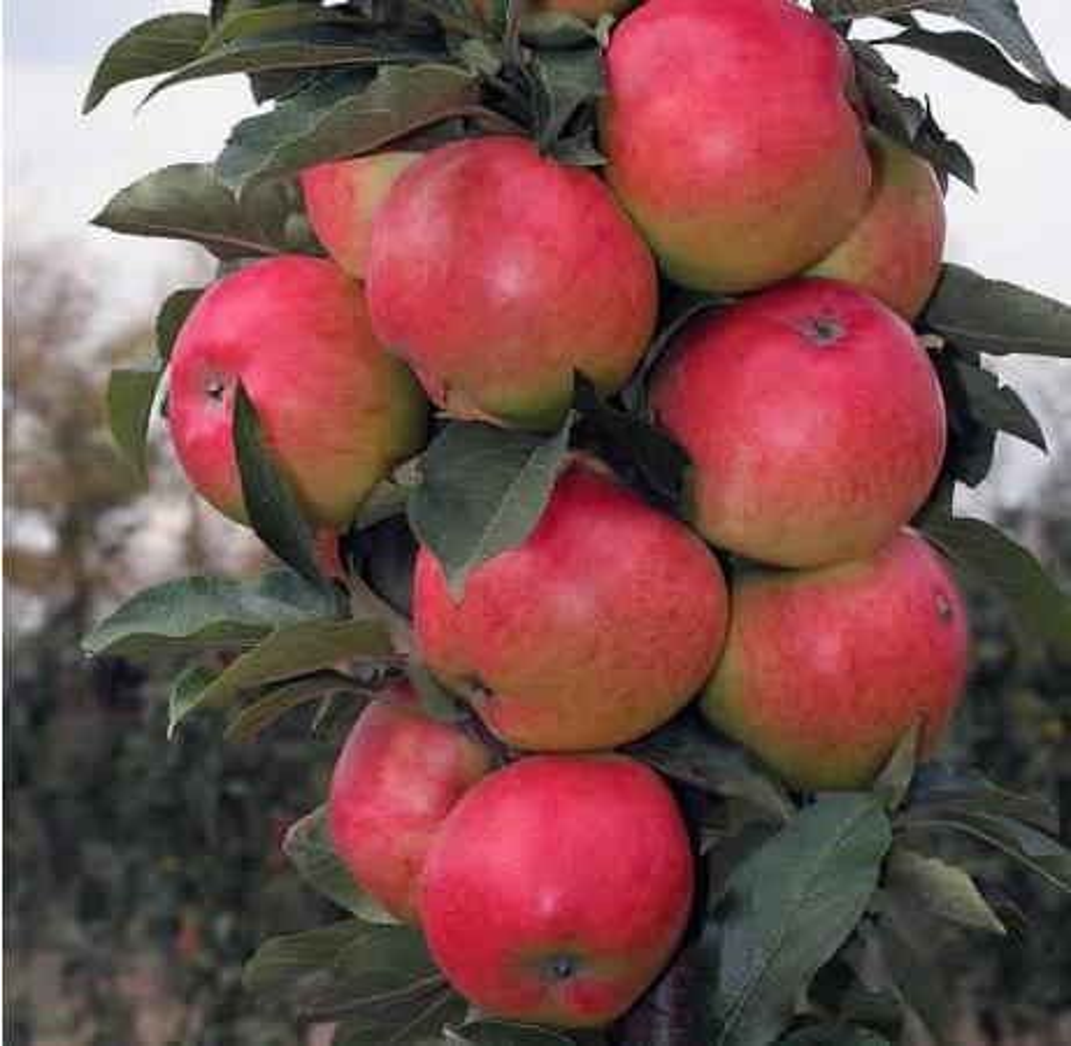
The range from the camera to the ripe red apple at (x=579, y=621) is 807 millimeters.
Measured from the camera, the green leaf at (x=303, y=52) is 806 millimeters away.
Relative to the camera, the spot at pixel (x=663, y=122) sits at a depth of 805 millimeters.
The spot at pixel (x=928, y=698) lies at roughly 849 millimeters from the camera.
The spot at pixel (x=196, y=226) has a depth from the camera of 905 millimeters.
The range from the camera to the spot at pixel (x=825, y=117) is 813 millimeters.
